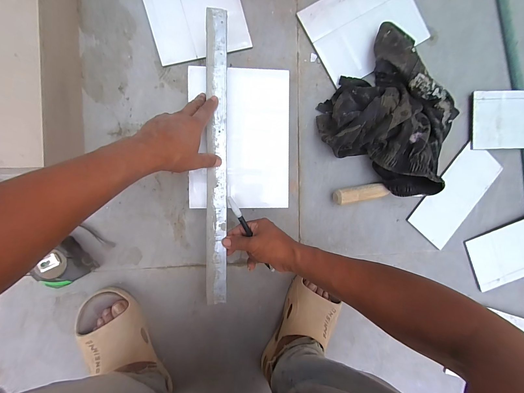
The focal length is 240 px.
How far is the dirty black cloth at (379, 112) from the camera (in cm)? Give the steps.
Edges: (326, 99), (442, 190)
Actual size ≈ 29.7 cm
Size in pixels = sqrt((442 - 326)^2 + (190 - 99)^2) = 147 px
Depth = focal length * actual size / size in pixels = 240 * 29.7 / 147 = 48.5 cm
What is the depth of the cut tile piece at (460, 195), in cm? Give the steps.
Edges: (488, 151), (423, 236)
Actual size ≈ 24.8 cm
Size in pixels = sqrt((488 - 423)^2 + (236 - 151)^2) = 107 px
Depth = focal length * actual size / size in pixels = 240 * 24.8 / 107 = 55.6 cm
